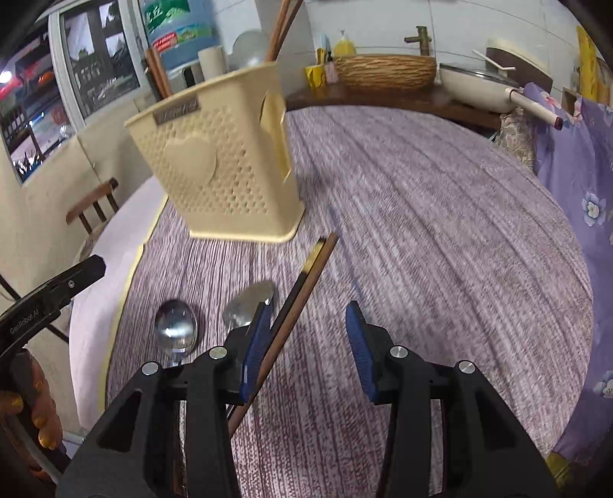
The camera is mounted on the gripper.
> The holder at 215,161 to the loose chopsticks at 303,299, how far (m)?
Straight line: 0.126 m.
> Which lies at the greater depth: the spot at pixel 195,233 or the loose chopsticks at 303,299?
My answer is the spot at pixel 195,233.
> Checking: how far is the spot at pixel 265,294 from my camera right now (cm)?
I'd say 17.9 cm.
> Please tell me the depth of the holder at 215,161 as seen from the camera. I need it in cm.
The camera is 16.5 cm from the holder at 215,161.
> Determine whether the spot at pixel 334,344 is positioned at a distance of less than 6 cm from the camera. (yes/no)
no
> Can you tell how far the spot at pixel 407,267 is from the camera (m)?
The camera is 0.179 m from the spot at pixel 407,267.
